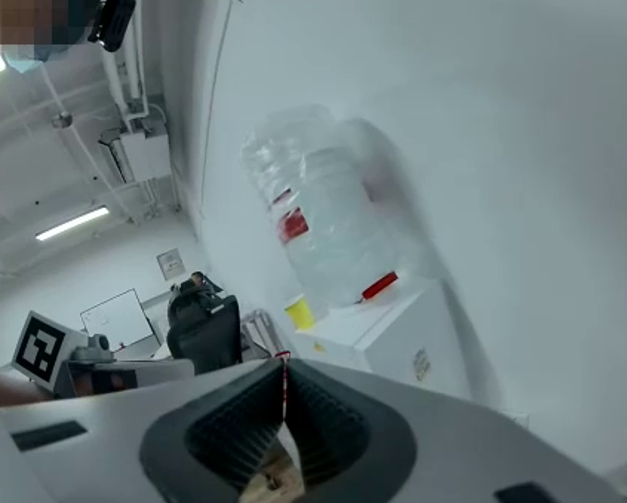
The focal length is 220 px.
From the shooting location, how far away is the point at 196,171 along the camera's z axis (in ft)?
7.193

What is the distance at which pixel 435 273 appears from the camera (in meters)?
0.516

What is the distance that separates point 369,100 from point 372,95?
13 millimetres

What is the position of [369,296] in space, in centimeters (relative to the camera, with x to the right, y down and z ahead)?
(11.6, 9.1, 45.2)

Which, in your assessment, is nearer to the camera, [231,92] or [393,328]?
[393,328]

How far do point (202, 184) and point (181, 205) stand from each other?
250.7 cm

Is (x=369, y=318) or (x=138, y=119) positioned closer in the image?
(x=369, y=318)

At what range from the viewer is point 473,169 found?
366mm

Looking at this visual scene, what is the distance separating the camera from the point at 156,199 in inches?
139.09

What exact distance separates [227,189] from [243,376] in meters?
1.683

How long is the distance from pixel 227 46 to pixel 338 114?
81.7 centimetres

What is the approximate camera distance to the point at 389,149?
0.490 m

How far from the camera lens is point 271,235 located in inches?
48.45

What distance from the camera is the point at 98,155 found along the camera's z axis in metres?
1.879

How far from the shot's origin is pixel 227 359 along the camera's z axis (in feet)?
3.400

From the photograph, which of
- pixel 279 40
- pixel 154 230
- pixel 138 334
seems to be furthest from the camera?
pixel 154 230

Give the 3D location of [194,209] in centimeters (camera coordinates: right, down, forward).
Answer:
(-186.3, -65.8, 319.3)

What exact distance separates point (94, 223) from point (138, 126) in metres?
2.607

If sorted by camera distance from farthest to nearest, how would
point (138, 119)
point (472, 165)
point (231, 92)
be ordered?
1. point (138, 119)
2. point (231, 92)
3. point (472, 165)

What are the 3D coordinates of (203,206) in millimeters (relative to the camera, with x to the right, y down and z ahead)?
(-1352, -554, 2533)

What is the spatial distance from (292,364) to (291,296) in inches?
49.96

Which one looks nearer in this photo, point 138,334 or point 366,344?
point 366,344

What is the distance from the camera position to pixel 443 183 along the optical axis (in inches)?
16.69
